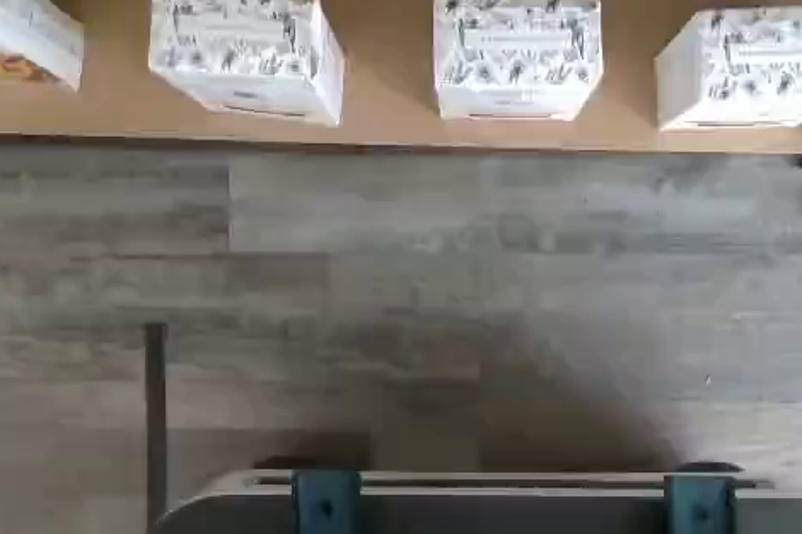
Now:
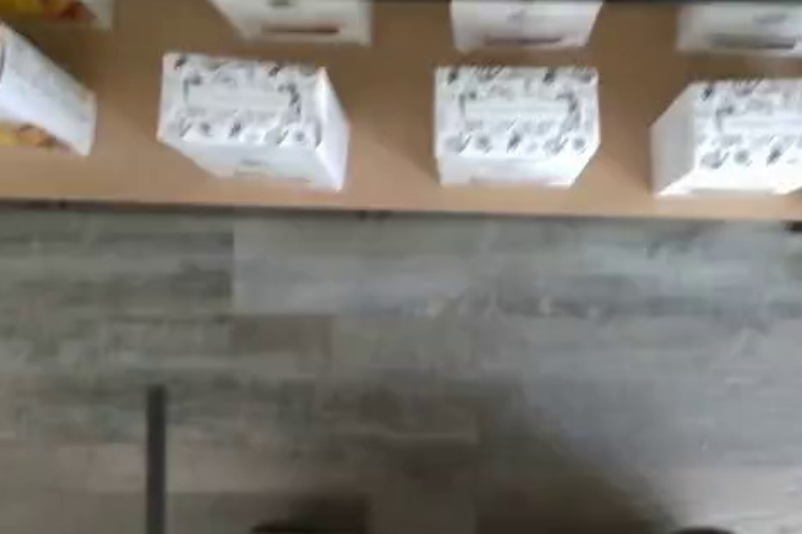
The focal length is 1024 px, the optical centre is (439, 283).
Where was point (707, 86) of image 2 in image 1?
[714, 14]
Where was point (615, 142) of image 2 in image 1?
[619, 73]
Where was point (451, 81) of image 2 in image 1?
[450, 9]
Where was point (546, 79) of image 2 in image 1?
[549, 7]
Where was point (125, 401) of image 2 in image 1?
[123, 339]
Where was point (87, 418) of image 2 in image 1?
[85, 357]
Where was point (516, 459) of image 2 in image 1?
[518, 396]
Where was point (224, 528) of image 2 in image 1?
[225, 463]
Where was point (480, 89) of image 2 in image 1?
[480, 18]
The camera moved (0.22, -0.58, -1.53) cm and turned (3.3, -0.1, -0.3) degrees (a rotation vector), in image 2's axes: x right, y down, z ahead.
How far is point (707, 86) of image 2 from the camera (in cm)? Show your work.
Same point in image 1: (714, 14)
Lens distortion: small
Corrected for the turn = (714, 14) rotated by (-3.3, 0.1, 0.3) degrees = (713, 77)
Parallax in y = 77 − 86 = -9 px, too small to triangulate
Depth by eye ≈ 75.2 cm
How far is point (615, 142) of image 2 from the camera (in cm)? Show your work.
Same point in image 1: (619, 73)
Lens distortion: small
Corrected for the turn = (619, 73) rotated by (-3.3, 0.1, 0.3) degrees = (620, 135)
Parallax in y = 135 − 142 = -7 px, too small to triangulate
Depth by eye ≈ 93.7 cm
